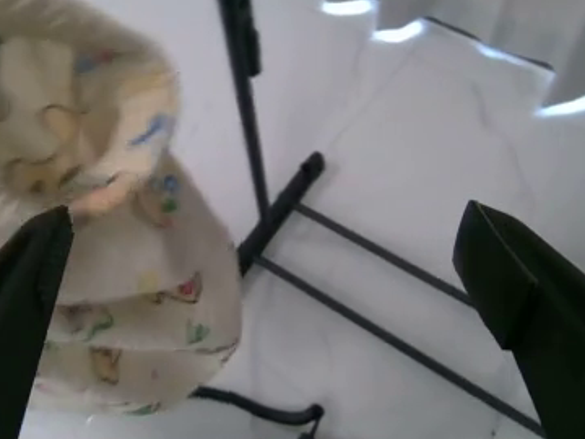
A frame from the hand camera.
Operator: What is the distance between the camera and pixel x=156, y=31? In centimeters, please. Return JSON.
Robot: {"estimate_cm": 139.4}
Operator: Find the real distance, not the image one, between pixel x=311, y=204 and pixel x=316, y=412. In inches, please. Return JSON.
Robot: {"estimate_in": 16.9}
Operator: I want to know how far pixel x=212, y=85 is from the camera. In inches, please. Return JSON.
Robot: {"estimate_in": 51.4}
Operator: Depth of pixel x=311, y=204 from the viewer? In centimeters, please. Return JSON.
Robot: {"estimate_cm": 114.8}
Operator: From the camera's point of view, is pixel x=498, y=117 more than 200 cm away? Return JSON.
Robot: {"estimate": false}
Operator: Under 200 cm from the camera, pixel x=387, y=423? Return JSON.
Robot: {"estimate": true}
